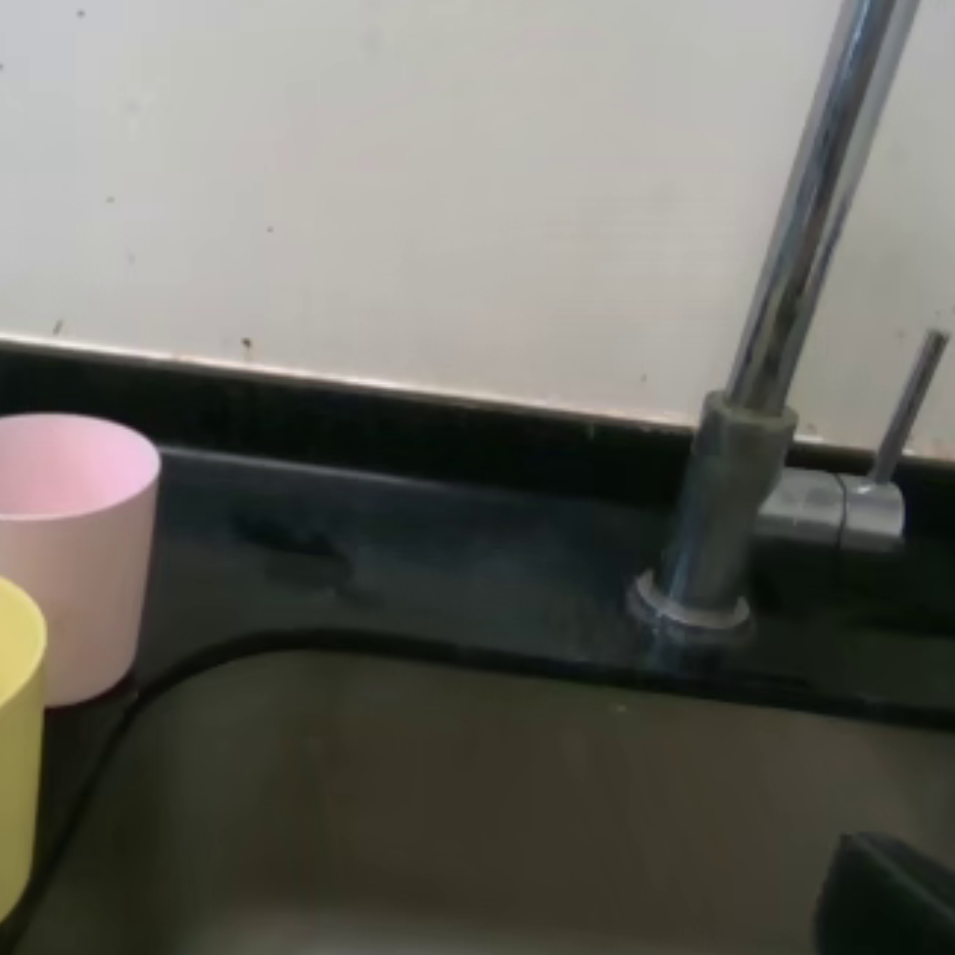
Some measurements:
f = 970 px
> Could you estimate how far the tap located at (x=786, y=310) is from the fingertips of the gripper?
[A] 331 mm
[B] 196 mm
A
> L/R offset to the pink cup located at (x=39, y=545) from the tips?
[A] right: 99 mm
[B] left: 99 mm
B
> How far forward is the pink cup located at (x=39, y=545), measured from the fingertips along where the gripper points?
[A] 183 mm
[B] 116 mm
A
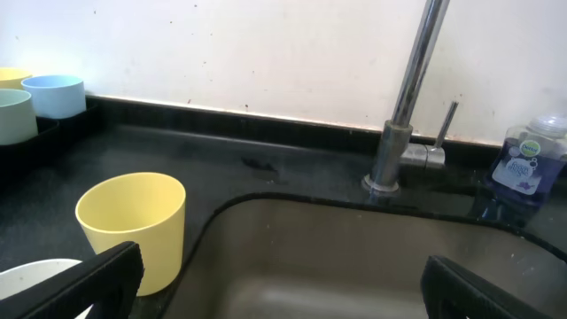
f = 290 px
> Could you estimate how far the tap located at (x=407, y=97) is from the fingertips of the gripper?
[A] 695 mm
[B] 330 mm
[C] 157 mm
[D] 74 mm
B
